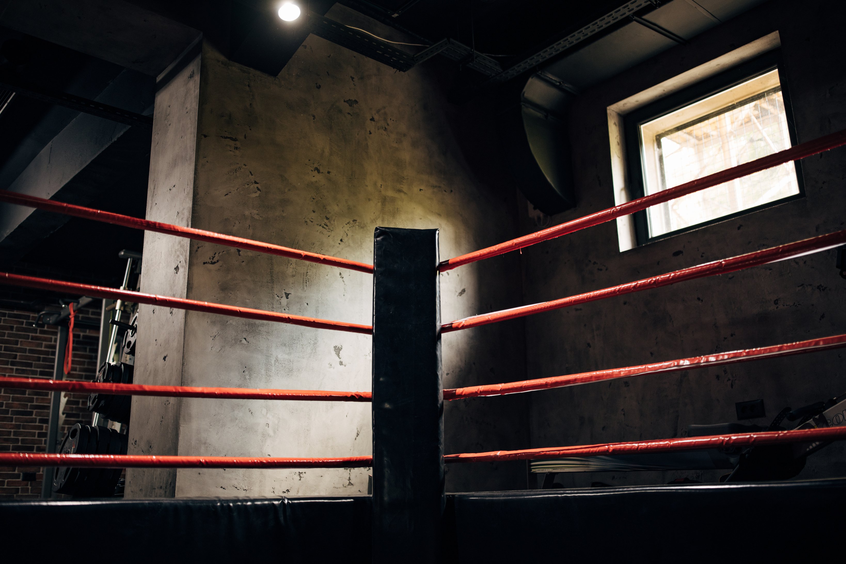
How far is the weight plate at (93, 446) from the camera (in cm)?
267.8
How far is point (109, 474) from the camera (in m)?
2.672
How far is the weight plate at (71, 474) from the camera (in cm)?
273.8
